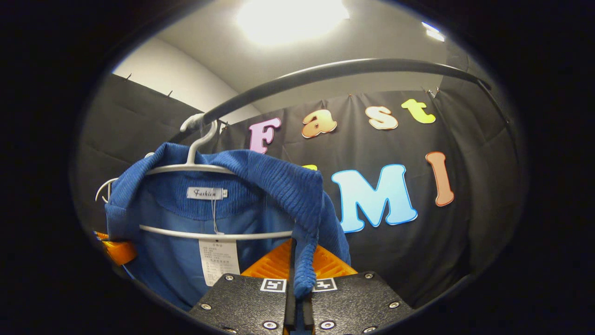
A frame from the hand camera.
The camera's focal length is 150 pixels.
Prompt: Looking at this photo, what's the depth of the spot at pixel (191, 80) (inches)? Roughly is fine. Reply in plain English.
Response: From where the picture was taken, the spot at pixel (191, 80) is about 45 in away.

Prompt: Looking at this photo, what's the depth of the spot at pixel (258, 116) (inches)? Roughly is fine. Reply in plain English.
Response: From where the picture was taken, the spot at pixel (258, 116) is about 44 in away.

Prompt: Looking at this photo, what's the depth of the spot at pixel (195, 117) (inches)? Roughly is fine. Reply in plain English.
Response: From where the picture was taken, the spot at pixel (195, 117) is about 7 in away.

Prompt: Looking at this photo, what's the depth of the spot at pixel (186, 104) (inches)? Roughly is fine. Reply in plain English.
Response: From where the picture was taken, the spot at pixel (186, 104) is about 34 in away.

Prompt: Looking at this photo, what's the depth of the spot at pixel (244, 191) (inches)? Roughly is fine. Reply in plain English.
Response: From where the picture was taken, the spot at pixel (244, 191) is about 7 in away.

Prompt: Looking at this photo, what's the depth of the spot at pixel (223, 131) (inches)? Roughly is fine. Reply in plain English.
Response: From where the picture was taken, the spot at pixel (223, 131) is about 47 in away.

